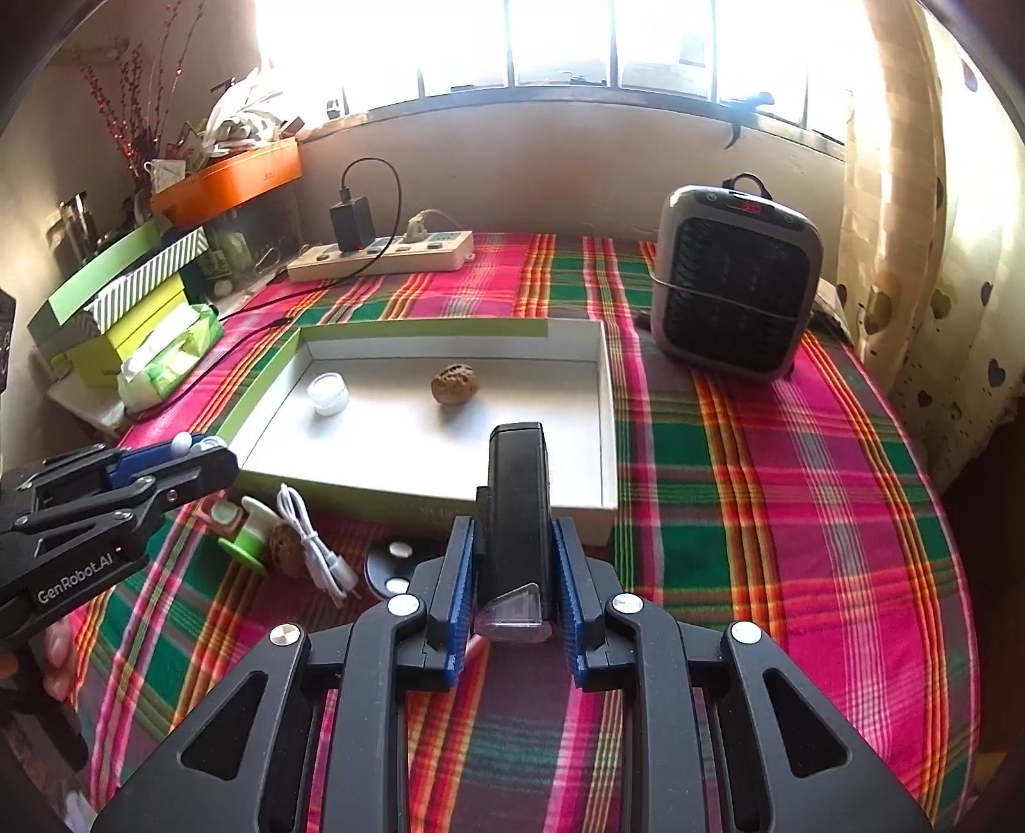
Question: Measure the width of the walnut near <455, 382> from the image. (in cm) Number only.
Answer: 3.0

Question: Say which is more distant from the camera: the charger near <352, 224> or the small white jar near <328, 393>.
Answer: charger

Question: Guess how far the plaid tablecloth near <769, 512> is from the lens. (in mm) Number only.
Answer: 182

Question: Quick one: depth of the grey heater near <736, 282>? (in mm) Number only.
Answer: 209

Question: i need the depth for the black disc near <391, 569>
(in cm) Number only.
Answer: 15.6

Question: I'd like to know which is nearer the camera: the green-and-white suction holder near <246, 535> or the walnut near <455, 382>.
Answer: green-and-white suction holder

